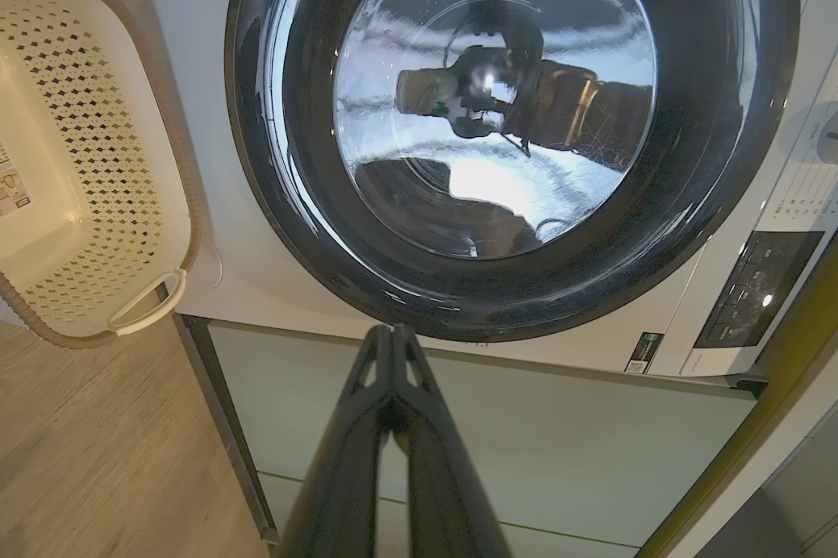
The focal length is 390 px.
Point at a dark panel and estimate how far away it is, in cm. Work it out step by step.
Pixel: (752, 283)
Edges: (721, 348), (789, 231)
Apparent span = sqrt((789 - 721)**2 + (348 - 231)**2) = 135 px
Physical span ~ 14.9 cm
Depth = focal length * physical span / apparent span = 390 * 14.9 / 135 = 43.0 cm
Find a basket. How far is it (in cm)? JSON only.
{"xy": [144, 160], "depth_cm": 45.5}
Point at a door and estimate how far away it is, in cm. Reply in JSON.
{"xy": [297, 202], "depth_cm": 44.8}
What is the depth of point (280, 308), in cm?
57.8
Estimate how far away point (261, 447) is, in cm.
80.4
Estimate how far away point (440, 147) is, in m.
0.432
